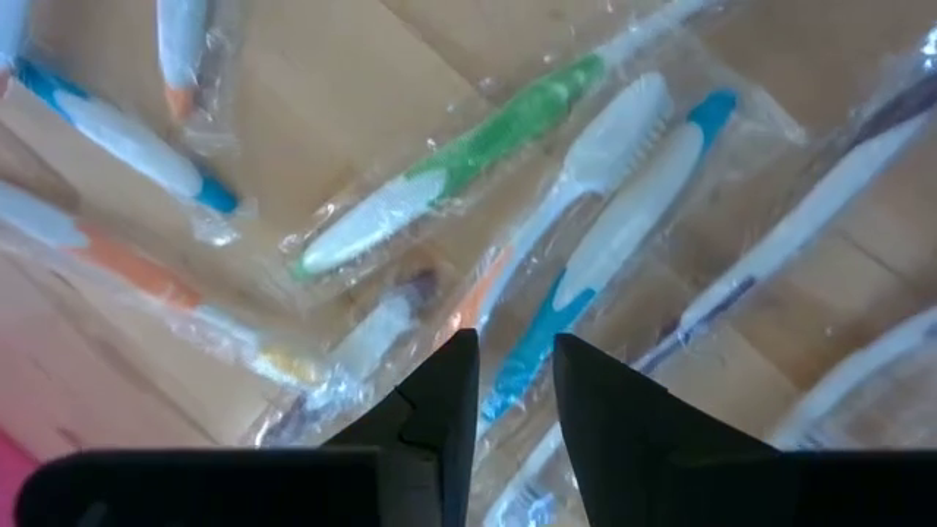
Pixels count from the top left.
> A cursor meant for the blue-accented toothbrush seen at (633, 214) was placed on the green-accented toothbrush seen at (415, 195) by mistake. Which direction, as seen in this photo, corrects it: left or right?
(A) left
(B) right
(B)
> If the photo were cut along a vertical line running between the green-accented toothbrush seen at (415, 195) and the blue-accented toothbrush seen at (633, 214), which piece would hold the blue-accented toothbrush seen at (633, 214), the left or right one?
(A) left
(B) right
(B)
